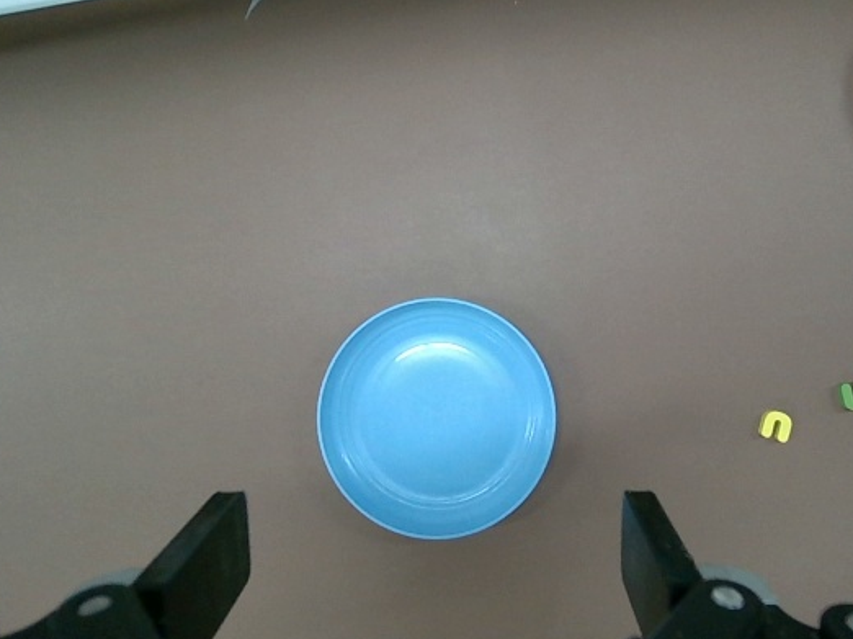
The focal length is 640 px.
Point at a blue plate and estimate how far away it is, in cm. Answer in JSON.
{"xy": [437, 404], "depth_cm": 54.1}
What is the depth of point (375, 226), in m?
0.56
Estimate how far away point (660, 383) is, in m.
0.55
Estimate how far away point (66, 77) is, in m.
0.57
